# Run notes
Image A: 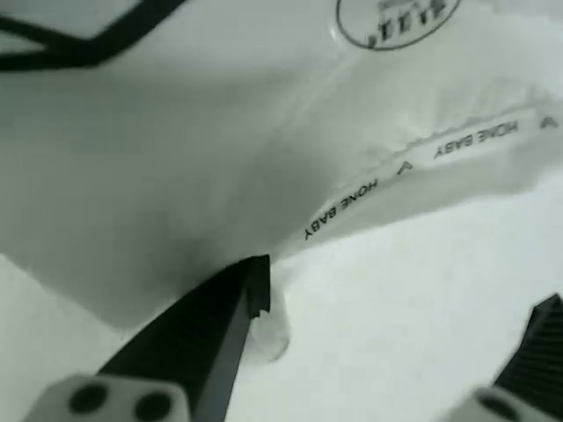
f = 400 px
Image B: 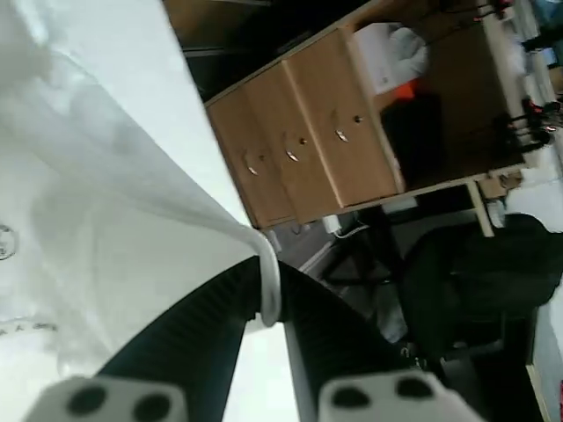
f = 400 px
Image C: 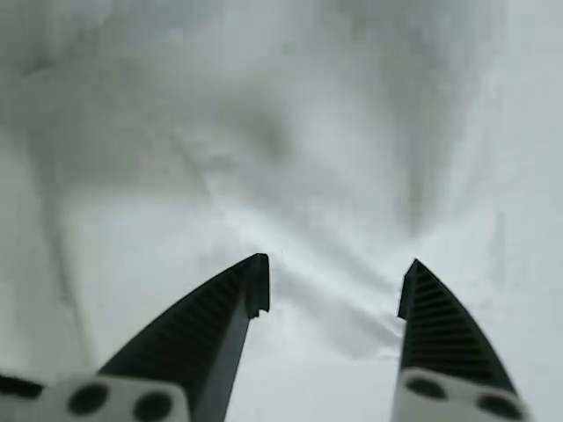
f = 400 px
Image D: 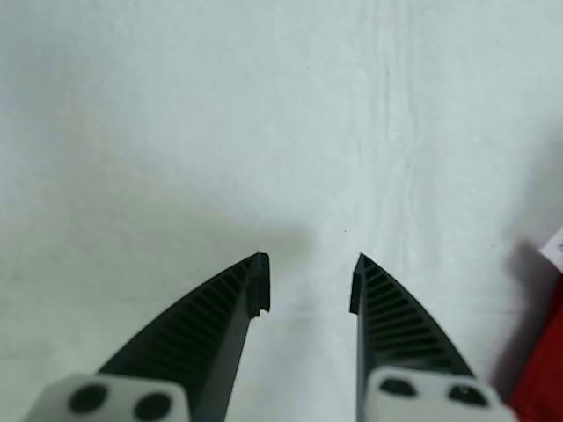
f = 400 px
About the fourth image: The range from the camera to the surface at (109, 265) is 15.7 cm.
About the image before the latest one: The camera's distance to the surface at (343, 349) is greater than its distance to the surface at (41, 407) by 12.5 cm.
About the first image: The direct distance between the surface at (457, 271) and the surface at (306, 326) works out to 6.8 cm.
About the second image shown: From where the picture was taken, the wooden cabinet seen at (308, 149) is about 139.7 cm away.
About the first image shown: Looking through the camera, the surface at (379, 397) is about 19.3 cm away.
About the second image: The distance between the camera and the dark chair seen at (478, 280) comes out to 183.4 cm.
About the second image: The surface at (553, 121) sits 117.6 cm from the camera.
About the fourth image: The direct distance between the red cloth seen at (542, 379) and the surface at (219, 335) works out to 13.0 cm.
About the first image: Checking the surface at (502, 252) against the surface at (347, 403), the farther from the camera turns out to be the surface at (347, 403).
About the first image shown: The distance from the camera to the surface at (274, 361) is 18.5 cm.
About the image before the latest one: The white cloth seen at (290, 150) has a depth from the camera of 15.0 cm.
